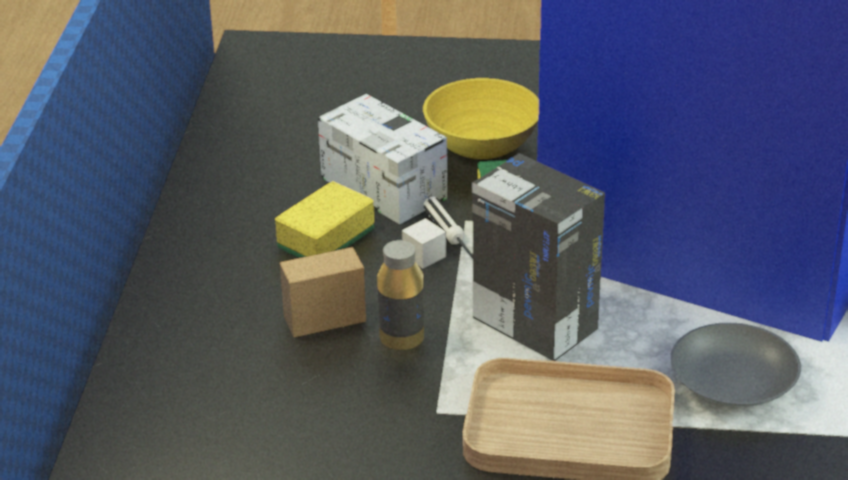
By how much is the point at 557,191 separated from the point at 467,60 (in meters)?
0.566

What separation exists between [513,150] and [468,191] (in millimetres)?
83

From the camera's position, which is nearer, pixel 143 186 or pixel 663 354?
pixel 663 354

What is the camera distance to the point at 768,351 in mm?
1726

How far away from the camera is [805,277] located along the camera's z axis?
1.724 metres

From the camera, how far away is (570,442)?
1.637 meters

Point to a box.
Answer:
[323,292]

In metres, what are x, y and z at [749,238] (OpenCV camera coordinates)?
(0.310, -0.001, 1.732)

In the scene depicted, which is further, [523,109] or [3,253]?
[523,109]

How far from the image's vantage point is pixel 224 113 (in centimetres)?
212.6

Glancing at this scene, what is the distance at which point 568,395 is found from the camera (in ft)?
5.549

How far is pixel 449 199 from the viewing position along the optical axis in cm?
197.1

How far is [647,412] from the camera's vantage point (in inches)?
65.73

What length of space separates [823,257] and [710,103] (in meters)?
0.182

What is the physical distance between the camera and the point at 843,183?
5.411 ft

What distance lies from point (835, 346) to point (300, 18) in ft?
7.336

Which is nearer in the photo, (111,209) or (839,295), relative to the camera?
(839,295)

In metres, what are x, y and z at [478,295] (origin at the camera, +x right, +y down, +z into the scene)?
(0.053, 0.054, 1.771)

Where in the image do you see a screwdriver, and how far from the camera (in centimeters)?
(445, 222), 190.0 centimeters
